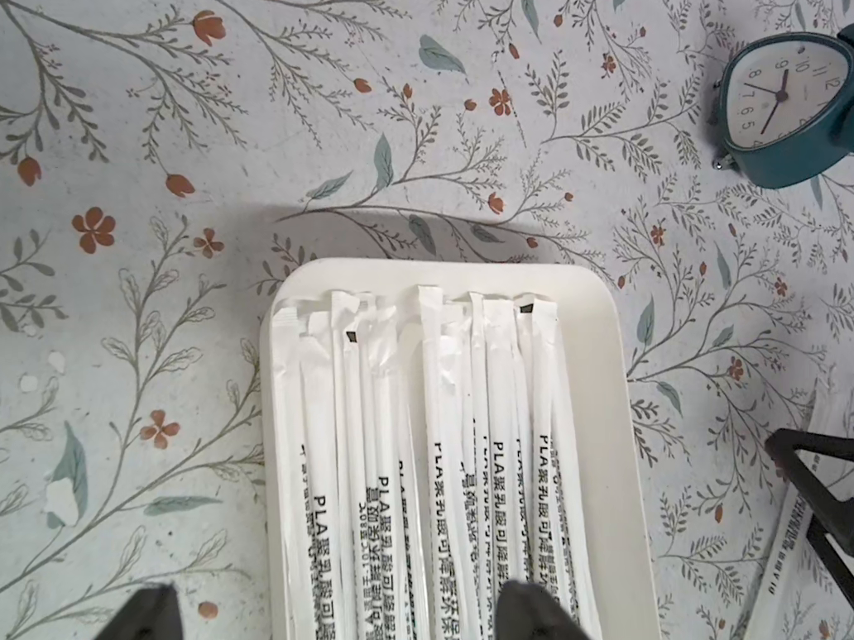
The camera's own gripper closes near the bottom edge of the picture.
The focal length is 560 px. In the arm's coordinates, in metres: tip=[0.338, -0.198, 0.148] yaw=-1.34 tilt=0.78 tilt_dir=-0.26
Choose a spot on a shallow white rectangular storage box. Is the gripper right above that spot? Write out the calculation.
Shallow white rectangular storage box: pixel (587, 317)
Spot straight below the gripper: (210, 502)
Gap right in the picture ≈ 0.184 m
Gap up in the picture ≈ 0.079 m
Picture right, in the arm's axes = (cos(yaw), sin(yaw)) = (cos(-1.34), sin(-1.34)) = (0.229, -0.973)
Picture up, in the arm's axes = (-sin(yaw), cos(yaw)) = (0.973, 0.229)
Move = gap right · picture right + gap up · picture up = 0.184 · (0.229, -0.973) + 0.079 · (0.973, 0.229) = (0.119, -0.161) m
Target = tip + move = (0.338, -0.198) + (0.119, -0.161) = (0.457, -0.359) m
Length of the move = √(0.119² + (-0.161)²) = 0.200 m
Lined up (within 0.02 m)? 0.200 ≥ 0.02, so no
